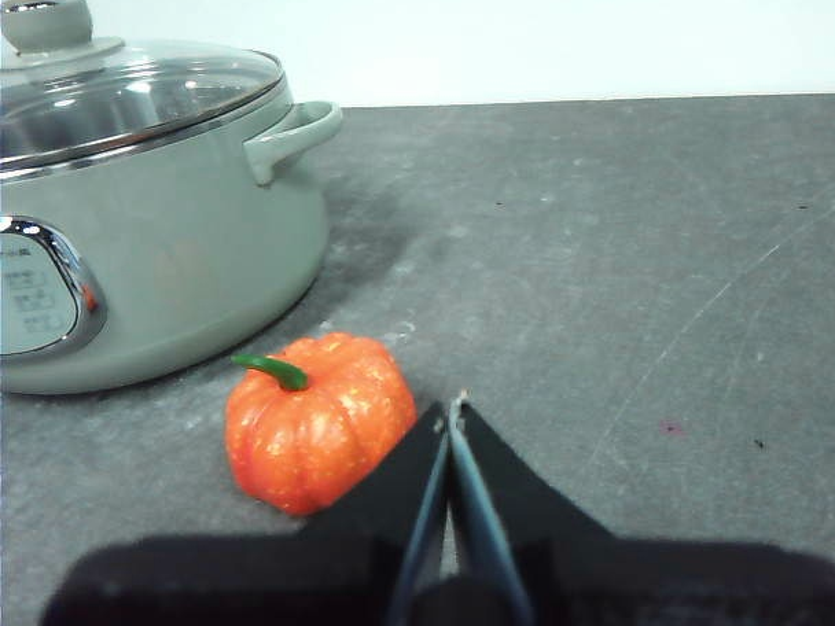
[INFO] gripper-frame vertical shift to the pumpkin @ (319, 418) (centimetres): down: 6
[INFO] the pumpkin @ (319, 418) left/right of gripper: left
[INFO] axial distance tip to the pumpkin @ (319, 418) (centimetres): 10
